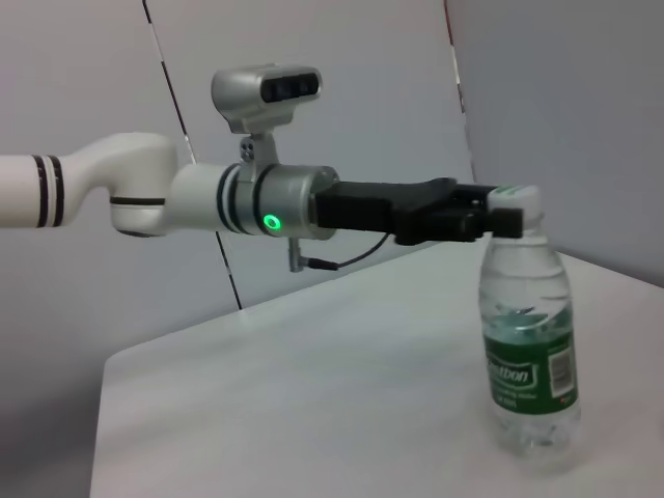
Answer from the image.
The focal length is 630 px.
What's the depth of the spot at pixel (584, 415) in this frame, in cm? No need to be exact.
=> The depth is 50 centimeters.
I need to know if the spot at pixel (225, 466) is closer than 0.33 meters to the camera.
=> no
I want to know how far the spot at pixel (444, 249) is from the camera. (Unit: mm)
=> 956 millimeters from the camera.
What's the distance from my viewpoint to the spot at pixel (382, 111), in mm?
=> The spot at pixel (382, 111) sits about 908 millimeters away.
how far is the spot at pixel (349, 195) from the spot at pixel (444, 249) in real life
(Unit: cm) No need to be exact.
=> My estimate is 53 centimeters.
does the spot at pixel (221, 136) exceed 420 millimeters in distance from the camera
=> yes
